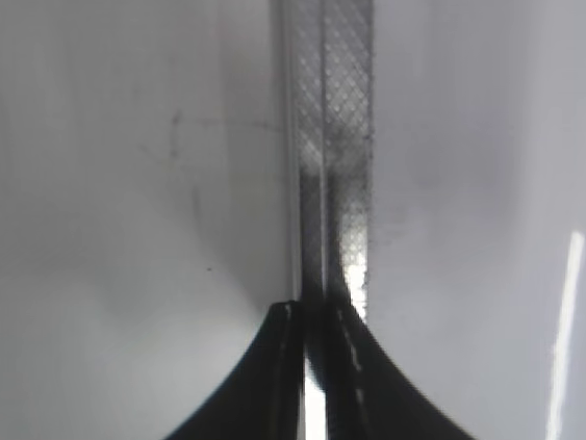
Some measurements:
depth of the hatched frame strip @ column 331, row 109
Answer in inches. Answer in JSON. -> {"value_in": 4.1}
What's the range from the camera to the spot at column 228, row 402 (inches)? Answer in JSON. -> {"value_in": 3.1}
Tell me the distance between the spot at column 467, row 211 and the hatched frame strip @ column 331, row 109. Answer in inches. Answer in JSON. -> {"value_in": 1.6}
Need depth of the spot at column 583, row 414 from the camera. Answer in inches. Answer in JSON. -> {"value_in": 5.5}
Checking: how far is the spot at column 226, row 410 from the spot at column 122, row 94 (inches)? Answer in JSON. -> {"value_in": 2.5}
Estimate, in the real 3D scene, the distance from the spot at column 228, row 402 to the spot at column 583, row 414. Answer in inches. Answer in JSON. -> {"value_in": 4.3}
